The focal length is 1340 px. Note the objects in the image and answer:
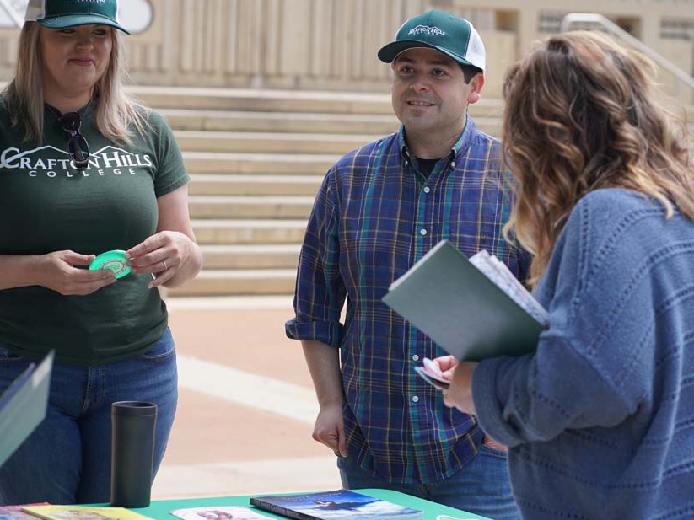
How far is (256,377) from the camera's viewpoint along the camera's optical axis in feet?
23.9

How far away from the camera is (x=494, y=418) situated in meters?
1.94

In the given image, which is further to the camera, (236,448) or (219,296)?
(219,296)

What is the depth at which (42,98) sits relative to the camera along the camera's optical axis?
3036 millimetres

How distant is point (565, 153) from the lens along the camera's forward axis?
1.98m

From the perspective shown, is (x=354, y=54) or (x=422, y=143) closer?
(x=422, y=143)

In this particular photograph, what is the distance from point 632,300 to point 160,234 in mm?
1394

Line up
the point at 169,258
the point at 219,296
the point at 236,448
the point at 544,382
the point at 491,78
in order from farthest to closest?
the point at 491,78
the point at 219,296
the point at 236,448
the point at 169,258
the point at 544,382

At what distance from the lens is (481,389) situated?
1.95 metres

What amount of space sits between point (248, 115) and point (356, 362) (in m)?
9.63

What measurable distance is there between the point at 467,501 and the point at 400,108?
87cm

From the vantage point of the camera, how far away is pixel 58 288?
2858 millimetres

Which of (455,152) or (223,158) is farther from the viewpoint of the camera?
(223,158)

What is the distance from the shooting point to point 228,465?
548 centimetres

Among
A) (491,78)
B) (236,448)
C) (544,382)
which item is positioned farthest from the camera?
(491,78)

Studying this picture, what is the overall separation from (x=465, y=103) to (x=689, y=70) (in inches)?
545

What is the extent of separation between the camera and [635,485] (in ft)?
6.22

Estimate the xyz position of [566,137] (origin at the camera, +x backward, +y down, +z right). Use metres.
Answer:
(-1.98, -0.18, 0.32)

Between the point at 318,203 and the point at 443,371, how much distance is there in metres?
1.00

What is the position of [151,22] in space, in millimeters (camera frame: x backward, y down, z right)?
(-12751, -2271, -1868)

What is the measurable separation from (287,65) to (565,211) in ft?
45.2

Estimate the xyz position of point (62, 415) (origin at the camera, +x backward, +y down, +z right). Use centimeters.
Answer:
(-294, 34, -62)

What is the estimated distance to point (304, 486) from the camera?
523 cm
